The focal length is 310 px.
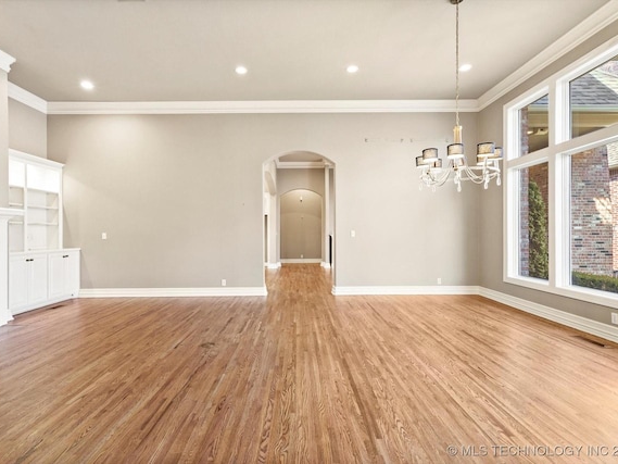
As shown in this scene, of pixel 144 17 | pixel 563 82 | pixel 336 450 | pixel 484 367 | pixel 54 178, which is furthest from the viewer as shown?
pixel 54 178

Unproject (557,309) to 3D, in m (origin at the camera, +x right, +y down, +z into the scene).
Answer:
(3.35, 1.04, 4.39)

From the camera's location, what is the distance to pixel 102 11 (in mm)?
3388

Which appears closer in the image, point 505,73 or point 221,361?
point 221,361

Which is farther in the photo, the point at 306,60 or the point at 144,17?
the point at 306,60

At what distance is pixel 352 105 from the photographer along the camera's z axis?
603cm

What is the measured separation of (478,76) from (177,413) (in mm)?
6045

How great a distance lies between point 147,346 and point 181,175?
11.8 ft

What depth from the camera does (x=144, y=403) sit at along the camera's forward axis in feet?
7.10

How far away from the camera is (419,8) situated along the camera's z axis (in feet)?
11.5

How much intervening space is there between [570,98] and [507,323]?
312 cm

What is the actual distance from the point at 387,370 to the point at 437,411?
66cm

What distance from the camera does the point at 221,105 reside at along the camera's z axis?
5.91 meters

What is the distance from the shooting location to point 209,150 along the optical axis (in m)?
6.00

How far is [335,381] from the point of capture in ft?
8.33

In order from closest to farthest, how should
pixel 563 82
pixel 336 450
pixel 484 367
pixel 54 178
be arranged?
pixel 336 450 → pixel 484 367 → pixel 563 82 → pixel 54 178

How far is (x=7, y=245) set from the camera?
4.13 m

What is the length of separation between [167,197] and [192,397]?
179 inches

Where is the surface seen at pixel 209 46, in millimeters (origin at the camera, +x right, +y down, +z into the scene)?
(-1320, -2444, 4073)

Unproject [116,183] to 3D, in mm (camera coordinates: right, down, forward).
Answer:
(-3698, -941, 5875)

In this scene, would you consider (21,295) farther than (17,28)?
Yes

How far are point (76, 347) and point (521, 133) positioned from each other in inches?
272

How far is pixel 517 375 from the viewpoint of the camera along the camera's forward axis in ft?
8.90
